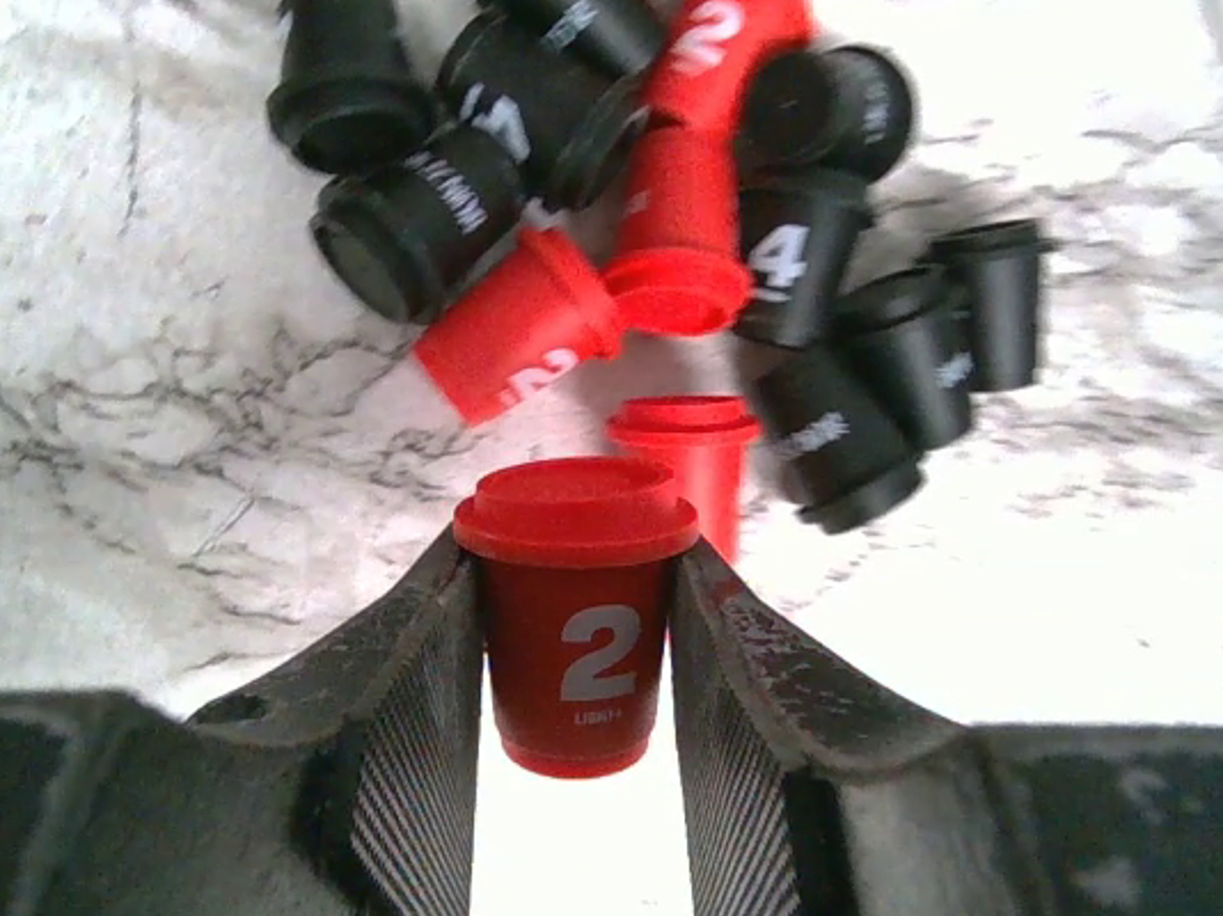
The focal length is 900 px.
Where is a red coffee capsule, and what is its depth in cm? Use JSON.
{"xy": [576, 537], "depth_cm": 12.0}
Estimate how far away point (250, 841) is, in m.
0.051
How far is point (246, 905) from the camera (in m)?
0.055
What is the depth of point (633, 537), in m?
0.121
